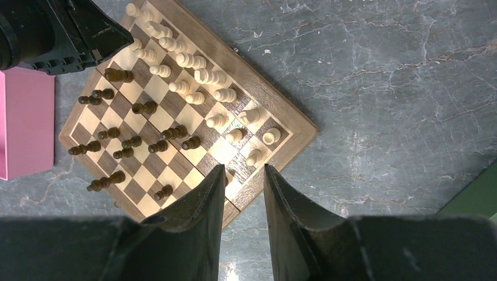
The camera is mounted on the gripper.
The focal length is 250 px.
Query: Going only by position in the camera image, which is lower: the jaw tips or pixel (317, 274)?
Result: In the camera image, pixel (317, 274) appears lower than the jaw tips.
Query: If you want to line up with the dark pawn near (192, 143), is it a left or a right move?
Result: It's left for the dark pawn near (192, 143).
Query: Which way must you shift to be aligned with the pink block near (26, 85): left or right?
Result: Left, no doubt.
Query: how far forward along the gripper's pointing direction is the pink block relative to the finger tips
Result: 22.5 centimeters more.
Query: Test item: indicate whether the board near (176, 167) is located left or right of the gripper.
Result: Left for the board.
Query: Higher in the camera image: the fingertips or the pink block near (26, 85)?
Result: The pink block near (26, 85) is higher in the camera image.
